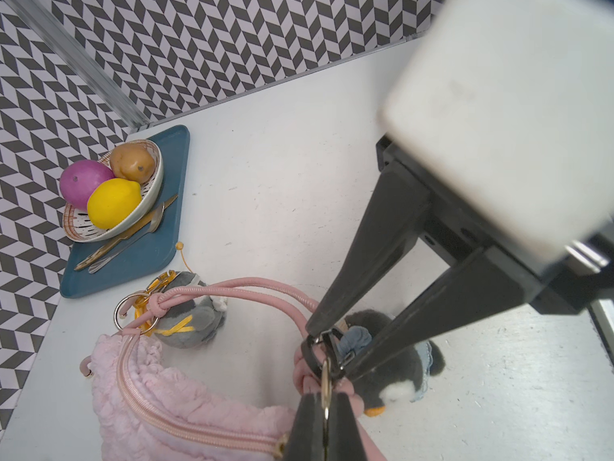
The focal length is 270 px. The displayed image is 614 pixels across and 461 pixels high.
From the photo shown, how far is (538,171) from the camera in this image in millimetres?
43

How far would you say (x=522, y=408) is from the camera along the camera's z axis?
0.210 meters

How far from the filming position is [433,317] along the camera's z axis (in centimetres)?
9.3

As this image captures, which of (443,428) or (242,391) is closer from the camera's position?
(443,428)

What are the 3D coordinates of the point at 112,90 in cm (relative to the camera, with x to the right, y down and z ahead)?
(-40.7, -27.3, 55.7)

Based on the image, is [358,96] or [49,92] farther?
[49,92]

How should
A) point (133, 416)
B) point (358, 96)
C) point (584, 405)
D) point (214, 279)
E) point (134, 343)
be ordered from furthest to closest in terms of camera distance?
1. point (358, 96)
2. point (214, 279)
3. point (584, 405)
4. point (134, 343)
5. point (133, 416)

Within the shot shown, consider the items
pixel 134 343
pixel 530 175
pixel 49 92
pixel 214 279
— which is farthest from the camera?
pixel 49 92

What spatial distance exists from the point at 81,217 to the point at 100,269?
108 mm

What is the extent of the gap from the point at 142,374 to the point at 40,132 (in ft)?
1.734

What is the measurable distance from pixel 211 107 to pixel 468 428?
58.7 cm

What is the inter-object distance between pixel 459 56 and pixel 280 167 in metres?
0.365

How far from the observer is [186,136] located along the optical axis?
511 millimetres

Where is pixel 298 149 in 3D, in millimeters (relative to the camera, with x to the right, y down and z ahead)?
(-12, -112, 407)

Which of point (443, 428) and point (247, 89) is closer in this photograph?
point (443, 428)

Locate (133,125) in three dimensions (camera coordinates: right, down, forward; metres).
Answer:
(-0.399, -0.224, 0.612)

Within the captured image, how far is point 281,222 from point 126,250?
10.51 inches

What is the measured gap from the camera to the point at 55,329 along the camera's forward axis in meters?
0.398

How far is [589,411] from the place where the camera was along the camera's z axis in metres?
0.200

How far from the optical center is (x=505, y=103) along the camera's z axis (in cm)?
4.4

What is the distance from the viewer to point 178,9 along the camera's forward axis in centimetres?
46.1

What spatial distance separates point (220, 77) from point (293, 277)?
0.431 metres

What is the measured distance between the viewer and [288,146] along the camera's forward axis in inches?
16.39
